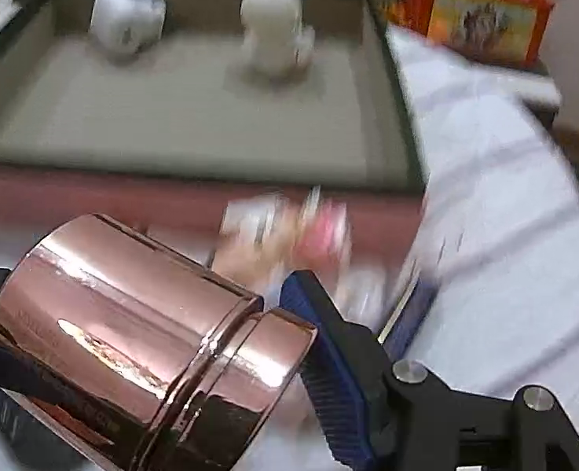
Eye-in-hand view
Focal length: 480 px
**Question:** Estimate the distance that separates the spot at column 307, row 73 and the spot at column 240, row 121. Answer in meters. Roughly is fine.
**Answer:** 0.08 meters

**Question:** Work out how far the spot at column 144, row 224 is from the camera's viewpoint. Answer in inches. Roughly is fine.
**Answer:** 9 inches

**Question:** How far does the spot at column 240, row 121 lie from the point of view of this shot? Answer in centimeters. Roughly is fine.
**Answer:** 31 centimeters

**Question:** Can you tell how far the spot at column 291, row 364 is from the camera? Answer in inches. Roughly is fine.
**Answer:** 3 inches

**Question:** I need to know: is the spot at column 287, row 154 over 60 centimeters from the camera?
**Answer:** No

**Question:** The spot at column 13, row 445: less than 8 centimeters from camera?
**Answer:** No

